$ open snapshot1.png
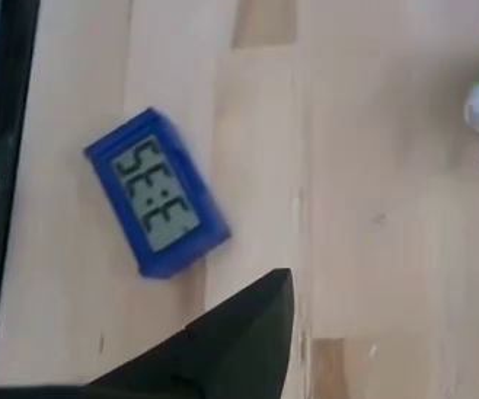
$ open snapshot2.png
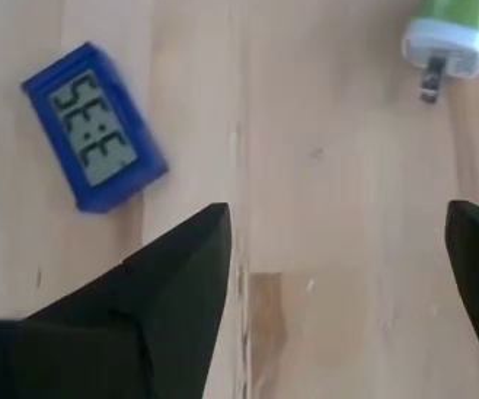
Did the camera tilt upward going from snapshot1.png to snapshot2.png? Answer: no
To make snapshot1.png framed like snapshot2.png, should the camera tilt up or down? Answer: down
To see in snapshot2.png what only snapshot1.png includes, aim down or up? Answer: up
